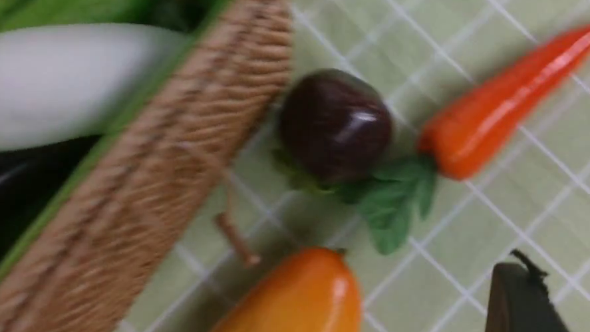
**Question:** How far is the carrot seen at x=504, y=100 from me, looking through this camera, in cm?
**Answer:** 33.5 centimetres

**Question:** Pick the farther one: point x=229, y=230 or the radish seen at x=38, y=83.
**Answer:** point x=229, y=230

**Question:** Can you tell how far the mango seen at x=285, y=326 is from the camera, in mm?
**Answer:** 290 millimetres

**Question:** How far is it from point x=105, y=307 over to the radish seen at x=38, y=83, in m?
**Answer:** 0.118 metres

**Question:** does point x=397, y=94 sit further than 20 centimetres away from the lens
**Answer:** yes

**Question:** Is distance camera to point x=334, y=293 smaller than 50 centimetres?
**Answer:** yes

